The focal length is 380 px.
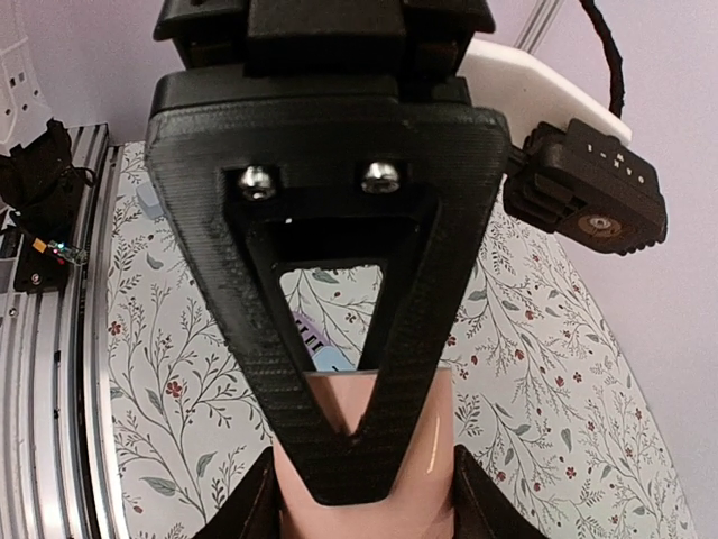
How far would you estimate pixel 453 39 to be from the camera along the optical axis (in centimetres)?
6.3

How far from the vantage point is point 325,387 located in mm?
72

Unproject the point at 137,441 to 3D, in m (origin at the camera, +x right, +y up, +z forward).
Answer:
(-0.202, -0.158, 0.282)

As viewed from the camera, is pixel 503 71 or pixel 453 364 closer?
pixel 503 71

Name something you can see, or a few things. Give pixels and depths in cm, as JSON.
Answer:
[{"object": "block", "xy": [431, 449], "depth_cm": 7.4}]

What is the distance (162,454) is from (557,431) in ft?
1.46

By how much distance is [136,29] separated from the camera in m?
0.40

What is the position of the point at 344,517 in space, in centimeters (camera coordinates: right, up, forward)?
(-0.3, -5.4, 7.1)

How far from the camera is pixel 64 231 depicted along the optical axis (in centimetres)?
36.1

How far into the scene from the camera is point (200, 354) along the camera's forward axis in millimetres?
352

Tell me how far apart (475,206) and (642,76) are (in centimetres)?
63.0

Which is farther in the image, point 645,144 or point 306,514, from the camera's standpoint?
point 645,144

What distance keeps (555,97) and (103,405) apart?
0.40m

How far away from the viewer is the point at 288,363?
6.6cm

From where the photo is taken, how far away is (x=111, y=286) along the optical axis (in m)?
0.36

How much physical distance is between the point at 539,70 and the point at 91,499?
419 mm

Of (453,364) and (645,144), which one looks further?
(645,144)

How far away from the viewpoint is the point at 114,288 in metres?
0.36
